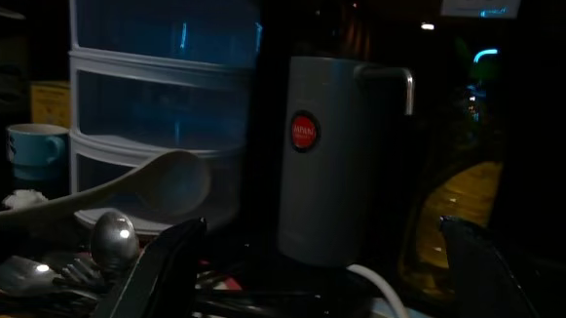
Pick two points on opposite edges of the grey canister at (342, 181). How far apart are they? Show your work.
Real span ~ 23.5 cm
Edges: (336, 265), (353, 61)
Span in pixels = sqrt((353 - 336)**2 + (265 - 61)**2) = 205 px
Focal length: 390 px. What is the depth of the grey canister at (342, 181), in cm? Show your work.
Depth = focal length * real span / span in pixels = 390 * 23.5 / 205 = 44.7 cm
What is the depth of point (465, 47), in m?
0.408
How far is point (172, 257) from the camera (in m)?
0.081
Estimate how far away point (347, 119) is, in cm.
42.3
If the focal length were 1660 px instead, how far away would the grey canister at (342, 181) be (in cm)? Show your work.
Depth = focal length * real span / span in pixels = 1660 * 23.5 / 205 = 190.3 cm
